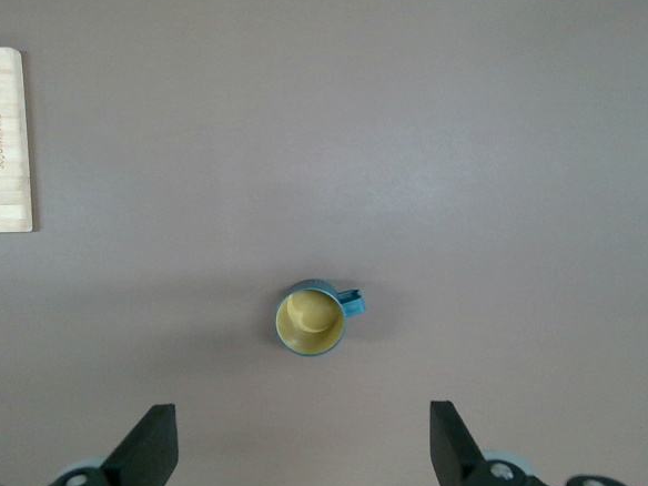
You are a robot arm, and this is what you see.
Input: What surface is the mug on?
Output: A plain grey surface
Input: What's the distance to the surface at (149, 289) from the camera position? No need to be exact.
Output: 23 inches
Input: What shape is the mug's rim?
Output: Round
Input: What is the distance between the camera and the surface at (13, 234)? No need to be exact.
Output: 23 inches
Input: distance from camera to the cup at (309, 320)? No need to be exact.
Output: 23 inches
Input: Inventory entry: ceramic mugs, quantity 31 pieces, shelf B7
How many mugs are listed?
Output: The entry lists 31 pieces.
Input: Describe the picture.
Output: A blue mug with a yellow inside sits on a plain grey surface, with part of a light wooden board at the left edge and dark gripper fingers at the bottom.
